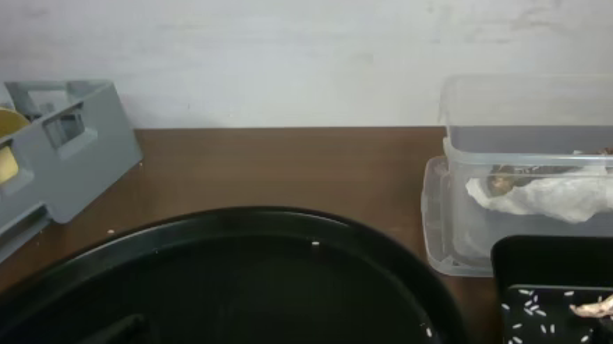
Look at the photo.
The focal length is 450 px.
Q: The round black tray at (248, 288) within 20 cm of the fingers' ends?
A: No
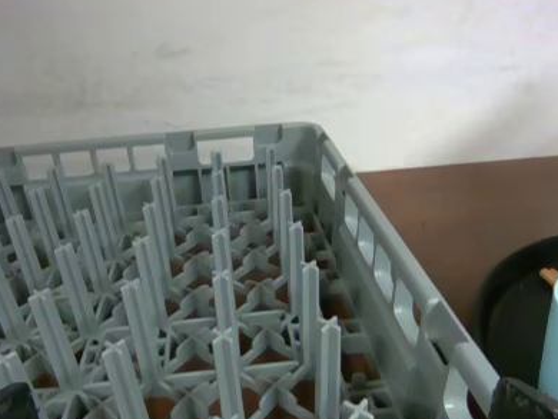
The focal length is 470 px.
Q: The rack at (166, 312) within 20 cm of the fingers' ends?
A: No
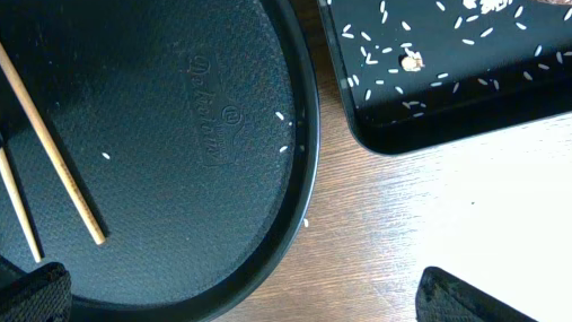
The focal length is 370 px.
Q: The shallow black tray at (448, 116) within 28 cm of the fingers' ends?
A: Yes
